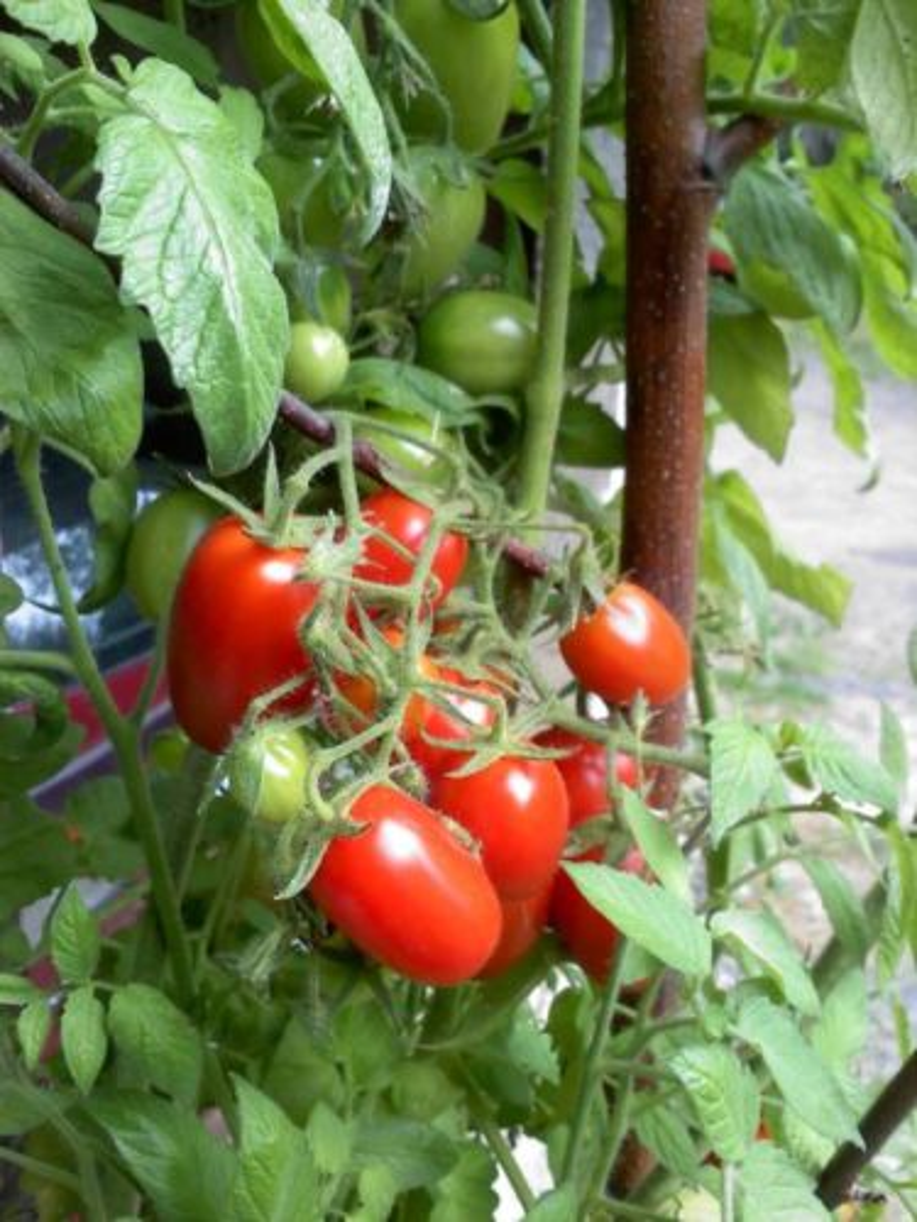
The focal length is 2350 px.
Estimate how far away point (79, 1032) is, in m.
0.66
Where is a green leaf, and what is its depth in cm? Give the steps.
Pixel: (199, 255)
Edge pixels: (145, 64), (253, 455)
Size in the image = √((253 - 145)² + (455 - 64)²) = 406 px
Actual size ≈ 9.5 cm
Depth = focal length × actual size / size in the image = 2350 × 9.5 / 406 = 55.0 cm
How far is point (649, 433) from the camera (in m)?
0.82
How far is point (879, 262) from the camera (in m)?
0.92
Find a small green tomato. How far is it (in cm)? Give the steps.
Pixel: (270, 773)
Edge pixels: (267, 822), (275, 727)
Size in the image = √((275 - 267)² + (822 - 727)²) = 95 px
Actual size ≈ 2.6 cm
Depth = focal length × actual size / size in the image = 2350 × 2.6 / 95 = 64.3 cm
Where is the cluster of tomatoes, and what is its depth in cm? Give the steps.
Pixel: (468, 812)
Edge pixels: (150, 514), (615, 934)
Size in the image = √((615 - 150)² + (934 - 514)²) = 627 px
Actual size ≈ 17.9 cm
Depth = focal length × actual size / size in the image = 2350 × 17.9 / 627 = 67.1 cm
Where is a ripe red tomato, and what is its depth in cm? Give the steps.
Pixel: (235, 631)
Edge pixels: (213, 749), (255, 538)
Size in the image = √((255 - 213)² + (749 - 538)²) = 215 px
Actual size ≈ 6.1 cm
Depth = focal length × actual size / size in the image = 2350 × 6.1 / 215 = 66.7 cm
